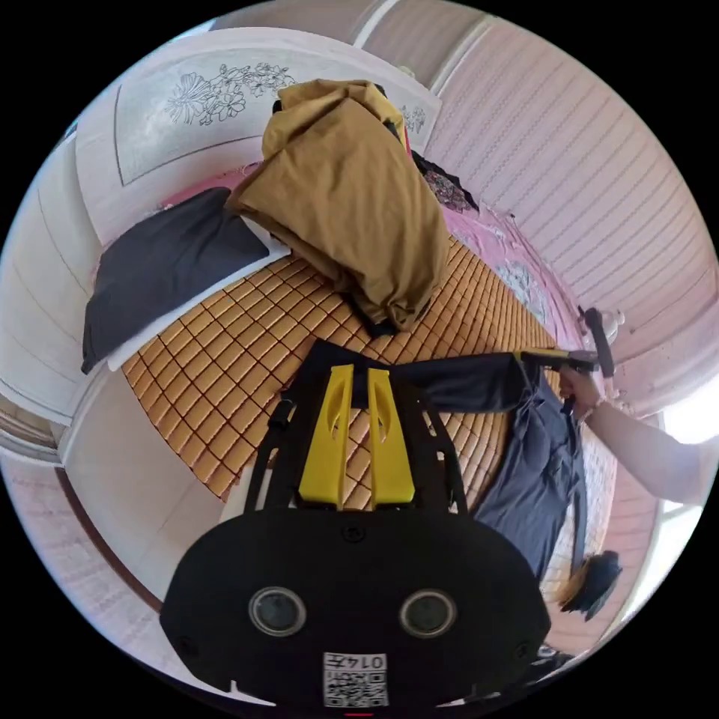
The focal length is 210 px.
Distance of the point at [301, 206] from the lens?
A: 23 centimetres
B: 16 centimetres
B
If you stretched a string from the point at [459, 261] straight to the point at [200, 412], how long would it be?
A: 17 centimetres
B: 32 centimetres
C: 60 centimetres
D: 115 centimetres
C
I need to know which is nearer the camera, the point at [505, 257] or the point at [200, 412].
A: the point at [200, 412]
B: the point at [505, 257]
A
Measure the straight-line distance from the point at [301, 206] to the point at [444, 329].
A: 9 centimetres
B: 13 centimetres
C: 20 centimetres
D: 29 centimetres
D
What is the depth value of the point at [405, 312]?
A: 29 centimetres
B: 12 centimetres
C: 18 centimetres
A
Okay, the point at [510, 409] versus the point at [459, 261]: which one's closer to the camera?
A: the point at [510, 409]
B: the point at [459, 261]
A
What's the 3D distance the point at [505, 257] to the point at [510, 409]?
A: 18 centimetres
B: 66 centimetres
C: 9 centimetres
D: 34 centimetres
B
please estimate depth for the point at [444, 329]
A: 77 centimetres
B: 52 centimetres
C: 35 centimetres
C
